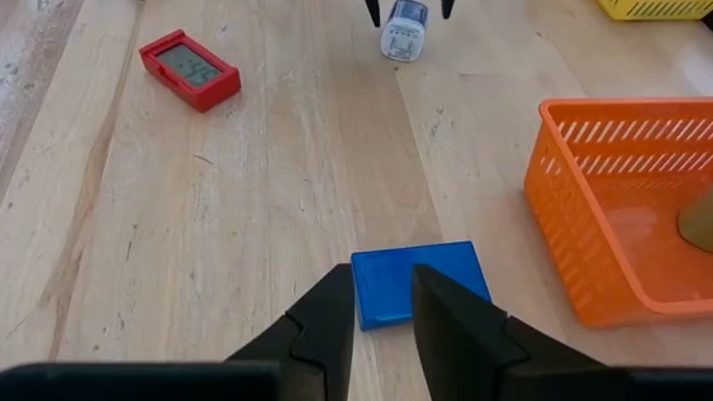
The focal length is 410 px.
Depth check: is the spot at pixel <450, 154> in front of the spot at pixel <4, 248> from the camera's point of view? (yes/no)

No.

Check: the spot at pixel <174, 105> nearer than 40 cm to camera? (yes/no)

Yes.

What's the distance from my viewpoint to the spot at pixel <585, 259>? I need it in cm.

The range from the camera to the spot at pixel <585, 259> is 19 cm.

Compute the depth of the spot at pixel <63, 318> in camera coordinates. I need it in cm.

The spot at pixel <63, 318> is at a depth of 18 cm.

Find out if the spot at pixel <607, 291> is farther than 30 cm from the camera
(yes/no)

No.

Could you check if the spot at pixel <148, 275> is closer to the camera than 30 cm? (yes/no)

Yes.

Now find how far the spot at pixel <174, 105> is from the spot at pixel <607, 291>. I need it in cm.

The spot at pixel <607, 291> and the spot at pixel <174, 105> sit about 26 cm from each other.

